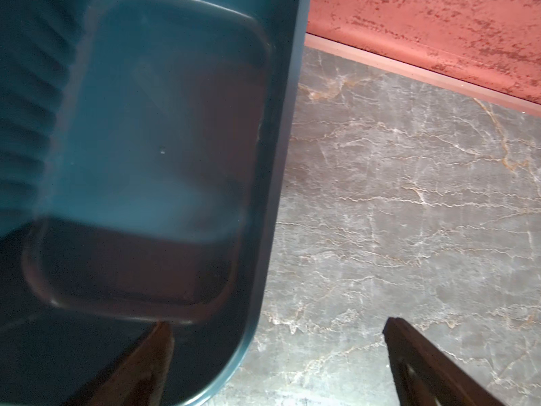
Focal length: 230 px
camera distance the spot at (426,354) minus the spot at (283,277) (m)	-0.10
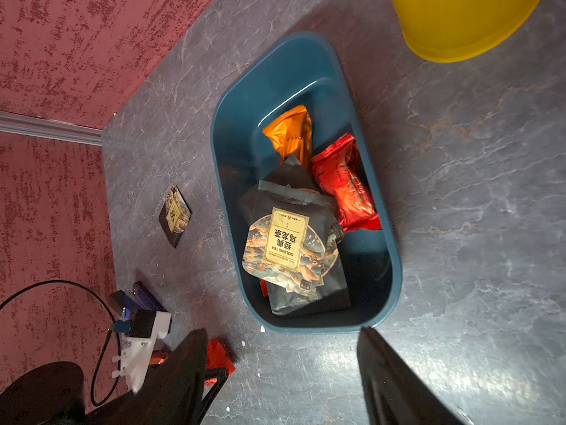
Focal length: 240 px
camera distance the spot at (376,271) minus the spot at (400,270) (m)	0.07
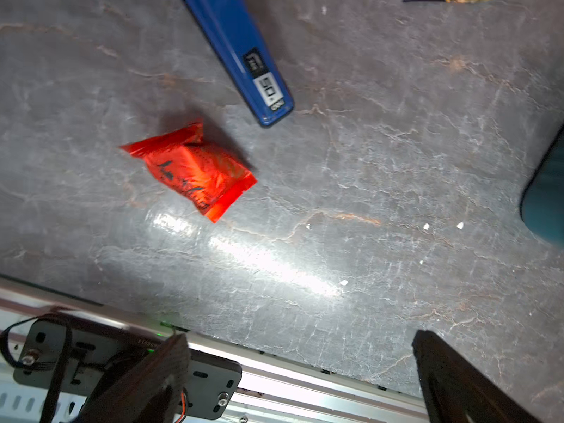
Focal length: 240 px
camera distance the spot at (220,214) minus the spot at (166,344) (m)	0.13
